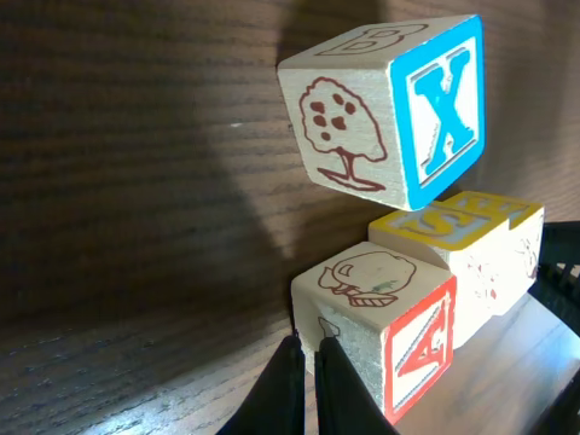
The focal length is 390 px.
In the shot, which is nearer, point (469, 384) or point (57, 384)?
point (57, 384)

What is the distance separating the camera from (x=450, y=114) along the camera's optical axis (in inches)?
2.96

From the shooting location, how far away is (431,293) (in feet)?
0.30

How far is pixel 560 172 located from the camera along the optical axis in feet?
0.72

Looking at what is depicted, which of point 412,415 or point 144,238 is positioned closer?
point 144,238

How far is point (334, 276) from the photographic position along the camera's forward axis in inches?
3.95

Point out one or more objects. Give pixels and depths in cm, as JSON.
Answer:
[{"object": "block", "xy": [419, 351], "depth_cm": 9.2}]

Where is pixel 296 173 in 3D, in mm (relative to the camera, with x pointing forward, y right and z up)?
(95, 2, 11)

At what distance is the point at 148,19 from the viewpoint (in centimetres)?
6.6

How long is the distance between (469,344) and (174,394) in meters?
0.16

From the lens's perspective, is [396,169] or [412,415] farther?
[412,415]

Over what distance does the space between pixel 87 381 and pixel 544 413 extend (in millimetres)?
465

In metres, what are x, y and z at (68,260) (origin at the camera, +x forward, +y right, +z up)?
(0.068, -0.037, -0.007)

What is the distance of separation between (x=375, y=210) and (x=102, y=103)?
0.259ft

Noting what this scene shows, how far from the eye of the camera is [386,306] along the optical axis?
0.289 ft

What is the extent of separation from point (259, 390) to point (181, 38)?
6.3cm

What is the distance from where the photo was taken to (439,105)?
72 millimetres

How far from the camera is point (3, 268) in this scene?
0.06m
